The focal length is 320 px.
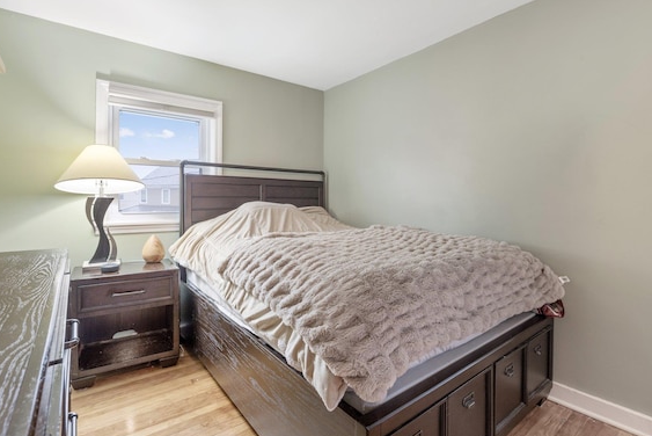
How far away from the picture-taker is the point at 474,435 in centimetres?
129

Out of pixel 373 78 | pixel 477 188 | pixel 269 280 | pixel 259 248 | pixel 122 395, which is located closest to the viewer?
pixel 269 280

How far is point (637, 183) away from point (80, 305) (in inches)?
119

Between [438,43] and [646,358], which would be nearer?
[646,358]

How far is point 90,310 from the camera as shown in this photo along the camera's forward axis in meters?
1.86

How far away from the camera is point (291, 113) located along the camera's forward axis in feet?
10.6

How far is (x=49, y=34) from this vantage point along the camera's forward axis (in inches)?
81.5

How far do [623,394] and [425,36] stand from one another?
245cm

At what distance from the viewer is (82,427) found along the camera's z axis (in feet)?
5.08

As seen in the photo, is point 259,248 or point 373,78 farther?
point 373,78

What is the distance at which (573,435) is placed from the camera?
1.61 meters

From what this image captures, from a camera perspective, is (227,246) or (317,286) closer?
(317,286)

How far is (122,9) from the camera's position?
196 cm

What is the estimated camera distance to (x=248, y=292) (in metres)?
1.40

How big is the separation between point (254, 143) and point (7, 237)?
73.9 inches

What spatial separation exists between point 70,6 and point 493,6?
2.63 meters

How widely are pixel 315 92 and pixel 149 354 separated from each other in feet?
9.24

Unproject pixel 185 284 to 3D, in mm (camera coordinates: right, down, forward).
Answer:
(-1036, 489, 2349)

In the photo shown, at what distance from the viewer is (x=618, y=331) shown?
1696 millimetres

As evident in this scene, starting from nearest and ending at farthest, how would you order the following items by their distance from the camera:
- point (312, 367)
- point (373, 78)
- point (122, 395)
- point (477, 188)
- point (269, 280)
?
point (312, 367), point (269, 280), point (122, 395), point (477, 188), point (373, 78)

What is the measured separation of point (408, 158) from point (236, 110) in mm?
1586

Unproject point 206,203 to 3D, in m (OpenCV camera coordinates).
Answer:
(-1.02, -0.13, 2.69)

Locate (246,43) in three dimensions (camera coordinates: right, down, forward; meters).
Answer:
(-0.62, -1.34, 2.41)
